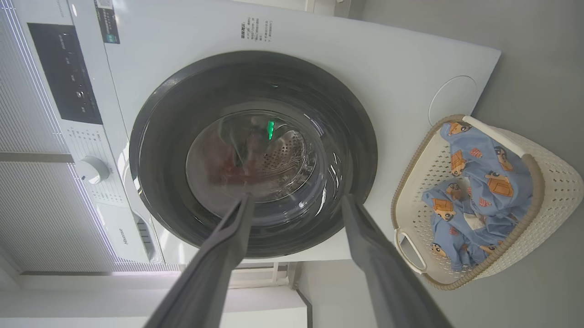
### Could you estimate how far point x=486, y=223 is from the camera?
Roughly 39.8 cm.

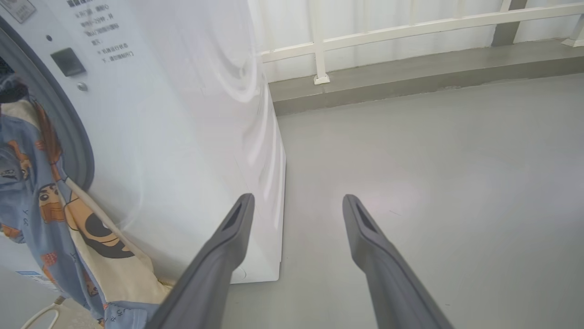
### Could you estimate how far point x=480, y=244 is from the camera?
Roughly 47.1 cm.

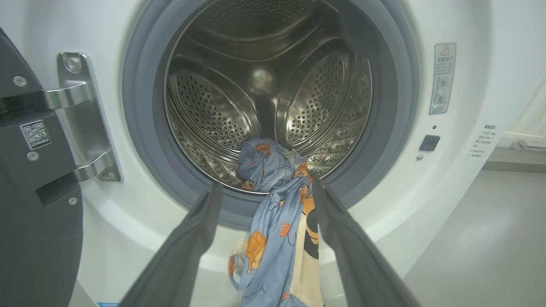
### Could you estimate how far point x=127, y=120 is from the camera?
Roughly 22.1 cm.

